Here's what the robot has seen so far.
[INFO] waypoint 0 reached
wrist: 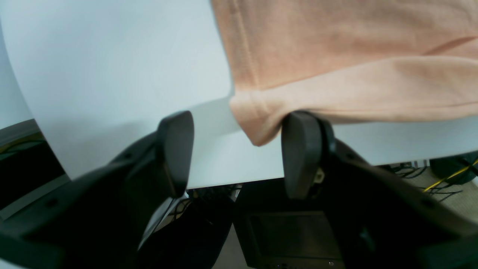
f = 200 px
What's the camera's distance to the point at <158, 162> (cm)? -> 8 cm
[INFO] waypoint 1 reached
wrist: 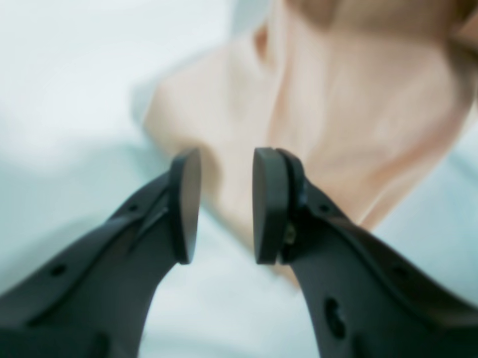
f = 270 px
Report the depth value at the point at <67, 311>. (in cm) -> 5 cm
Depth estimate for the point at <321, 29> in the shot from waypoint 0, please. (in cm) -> 14 cm
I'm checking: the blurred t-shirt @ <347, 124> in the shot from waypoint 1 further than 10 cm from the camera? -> yes
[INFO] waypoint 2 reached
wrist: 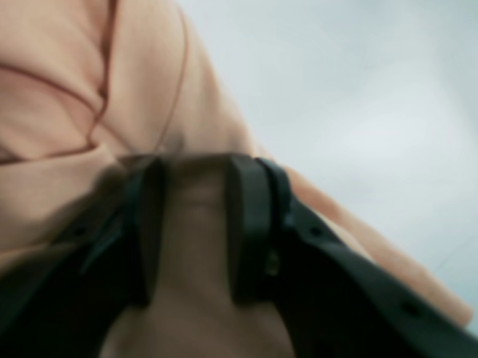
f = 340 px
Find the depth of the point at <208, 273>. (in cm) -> 11 cm
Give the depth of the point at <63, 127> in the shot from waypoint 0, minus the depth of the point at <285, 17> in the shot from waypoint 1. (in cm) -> 9 cm
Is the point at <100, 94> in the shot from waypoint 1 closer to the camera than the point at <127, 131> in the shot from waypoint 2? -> no
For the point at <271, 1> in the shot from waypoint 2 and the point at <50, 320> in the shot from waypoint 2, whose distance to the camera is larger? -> the point at <271, 1> in the shot from waypoint 2
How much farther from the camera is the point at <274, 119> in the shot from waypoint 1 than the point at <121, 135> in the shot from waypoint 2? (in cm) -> 7 cm
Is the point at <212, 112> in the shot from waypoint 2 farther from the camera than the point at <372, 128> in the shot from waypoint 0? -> no
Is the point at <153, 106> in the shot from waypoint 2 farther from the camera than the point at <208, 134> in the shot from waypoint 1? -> no
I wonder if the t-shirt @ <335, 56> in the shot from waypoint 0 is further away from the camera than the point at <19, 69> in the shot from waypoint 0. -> no
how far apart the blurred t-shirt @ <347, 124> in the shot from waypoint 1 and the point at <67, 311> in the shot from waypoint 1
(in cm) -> 18 cm
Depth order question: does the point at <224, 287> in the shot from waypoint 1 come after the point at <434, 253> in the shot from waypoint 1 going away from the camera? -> no
